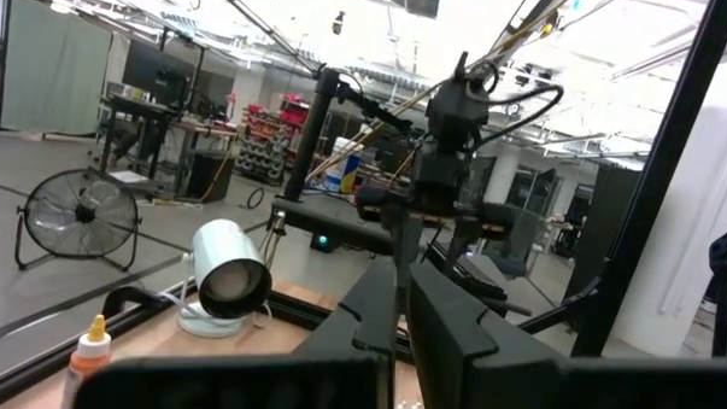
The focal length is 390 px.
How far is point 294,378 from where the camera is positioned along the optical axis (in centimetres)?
3.4

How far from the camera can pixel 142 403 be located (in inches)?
1.37

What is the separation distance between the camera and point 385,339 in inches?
2.42

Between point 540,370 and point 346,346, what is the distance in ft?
0.092

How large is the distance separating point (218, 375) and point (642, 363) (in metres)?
0.038

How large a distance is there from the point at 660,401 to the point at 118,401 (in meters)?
0.050

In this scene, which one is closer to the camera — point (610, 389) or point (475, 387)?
point (610, 389)

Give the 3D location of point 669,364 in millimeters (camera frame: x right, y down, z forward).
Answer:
(28, 15, 35)

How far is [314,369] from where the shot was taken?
0.112ft

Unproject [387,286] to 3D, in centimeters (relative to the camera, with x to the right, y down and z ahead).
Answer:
(0.5, 1.8, 8.3)

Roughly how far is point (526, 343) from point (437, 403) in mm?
24

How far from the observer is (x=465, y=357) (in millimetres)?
60

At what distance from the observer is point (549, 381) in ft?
0.128

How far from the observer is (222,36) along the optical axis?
5.116 metres

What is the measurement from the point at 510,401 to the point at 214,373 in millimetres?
35

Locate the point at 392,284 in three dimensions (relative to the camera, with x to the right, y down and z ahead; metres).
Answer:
(0.006, 0.017, 0.086)

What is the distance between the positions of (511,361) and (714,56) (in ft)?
2.623

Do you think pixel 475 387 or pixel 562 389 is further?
pixel 475 387

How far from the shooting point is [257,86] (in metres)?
5.116

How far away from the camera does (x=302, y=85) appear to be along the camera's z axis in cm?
512.4
